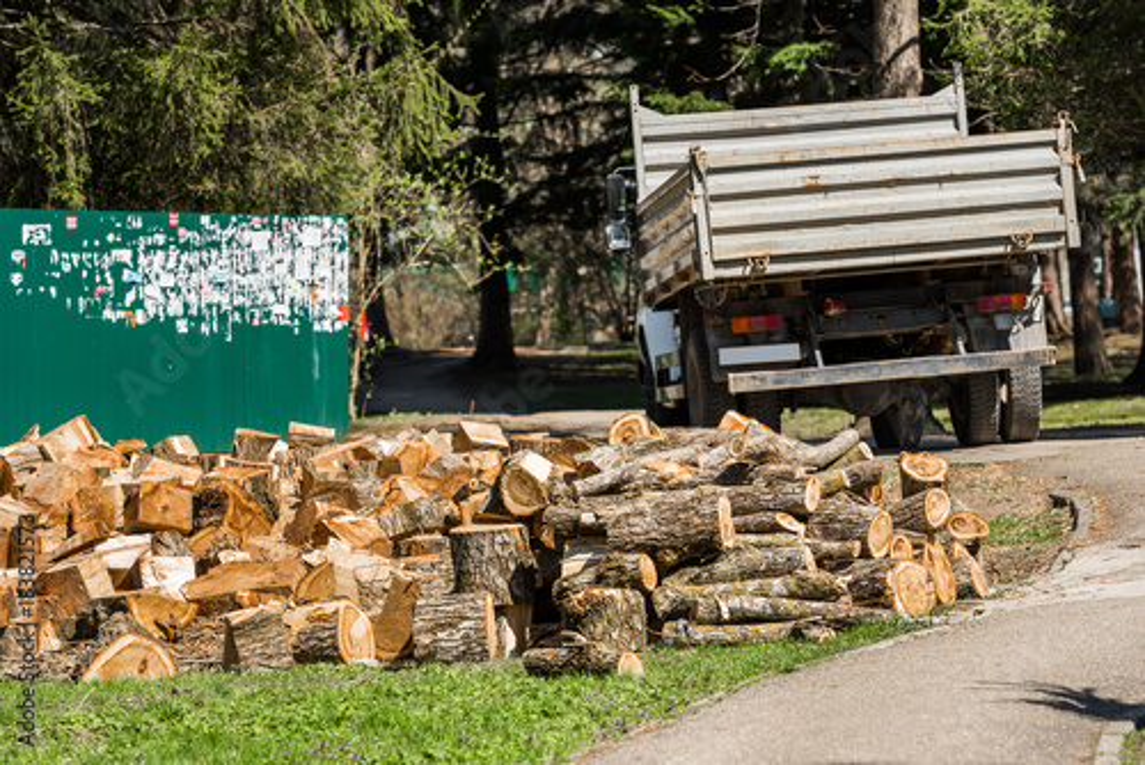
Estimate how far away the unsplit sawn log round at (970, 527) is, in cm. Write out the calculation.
Endpoints: (946, 527), (989, 527)
Real span ≈ 26.7 cm
Apparent span = 989 - 946 = 43 px
Focal length ≈ 2970 px
Distance from the camera = focal length · real span / apparent span = 2970 · 26.7 / 43 = 1844.2 cm
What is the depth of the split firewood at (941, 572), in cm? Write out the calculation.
Endpoints: (928, 542), (951, 603)
Real span ≈ 37.3 cm
Apparent span = √((951 - 928)² + (603 - 542)²) = 65 px
Distance from the camera = focal length · real span / apparent span = 2970 · 37.3 / 65 = 1704.3 cm
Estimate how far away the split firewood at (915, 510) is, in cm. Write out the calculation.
Endpoints: (887, 509), (950, 509)
Real span ≈ 38.3 cm
Apparent span = 950 - 887 = 63 px
Distance from the camera = focal length · real span / apparent span = 2970 · 38.3 / 63 = 1805.6 cm
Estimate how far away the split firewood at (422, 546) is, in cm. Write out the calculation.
Endpoints: (394, 547), (449, 543)
Real span ≈ 37.6 cm
Apparent span = √((449 - 394)² + (547 - 543)²) = 55 px
Distance from the camera = focal length · real span / apparent span = 2970 · 37.6 / 55 = 2030.4 cm
